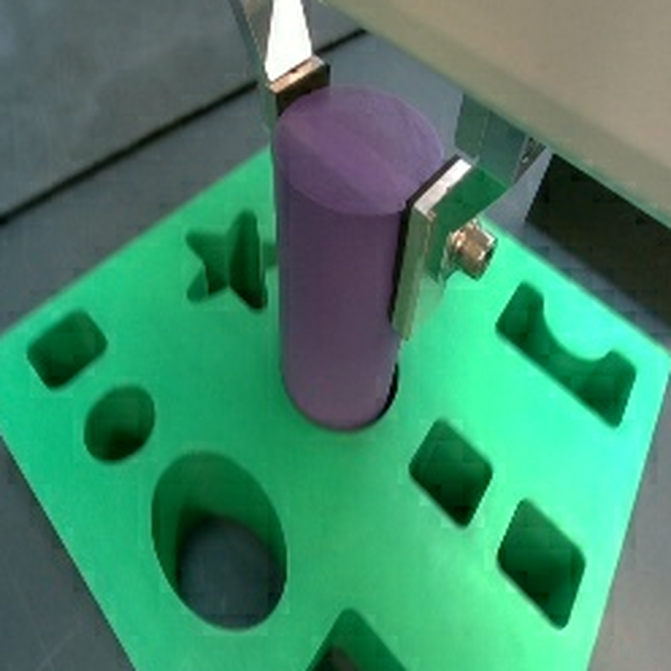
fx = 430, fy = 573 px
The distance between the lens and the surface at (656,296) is 293 mm.
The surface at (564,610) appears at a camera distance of 155 mm.
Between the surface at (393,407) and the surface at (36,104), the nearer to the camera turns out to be the surface at (393,407).
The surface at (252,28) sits 121 mm from the camera.
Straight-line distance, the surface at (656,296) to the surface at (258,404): 282 mm.
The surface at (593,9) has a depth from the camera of 55 mm.
